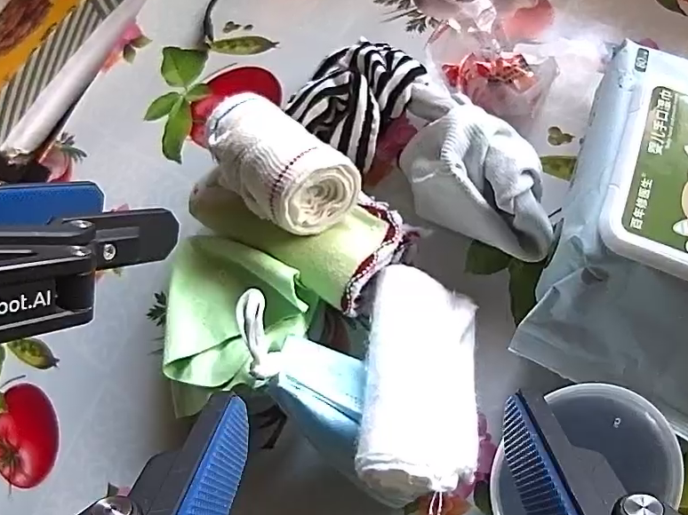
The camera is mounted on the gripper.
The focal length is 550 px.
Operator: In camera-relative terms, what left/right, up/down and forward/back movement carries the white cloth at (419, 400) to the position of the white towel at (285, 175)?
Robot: Left: 2.1 inches, up: 3.4 inches, forward: 0.9 inches
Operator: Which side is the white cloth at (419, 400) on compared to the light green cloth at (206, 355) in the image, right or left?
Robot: Right
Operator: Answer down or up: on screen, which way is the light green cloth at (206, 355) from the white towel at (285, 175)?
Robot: Down
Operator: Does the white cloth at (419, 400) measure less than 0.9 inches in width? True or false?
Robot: False
